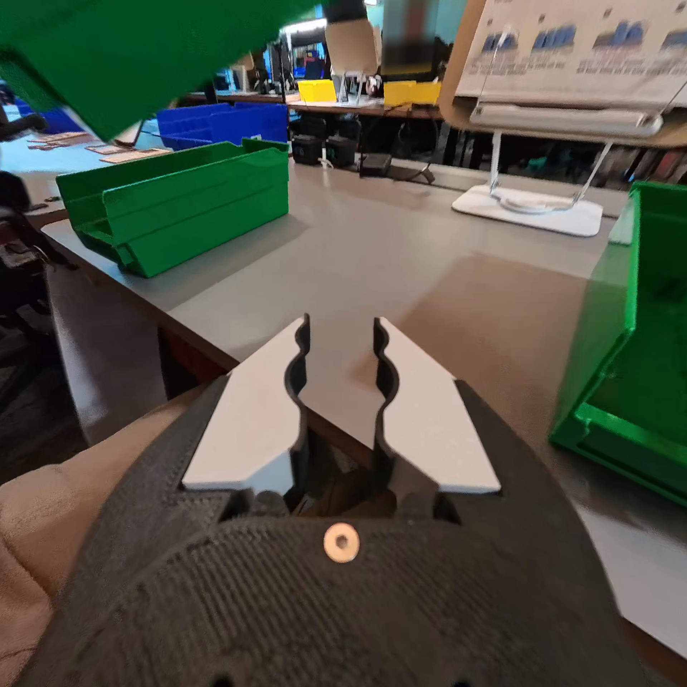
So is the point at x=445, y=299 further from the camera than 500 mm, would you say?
nope
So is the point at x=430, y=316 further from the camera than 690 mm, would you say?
nope
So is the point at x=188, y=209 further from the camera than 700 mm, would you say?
nope
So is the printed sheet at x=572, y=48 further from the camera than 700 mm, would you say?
nope
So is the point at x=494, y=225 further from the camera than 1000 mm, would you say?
nope
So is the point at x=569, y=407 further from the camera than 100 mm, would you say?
yep
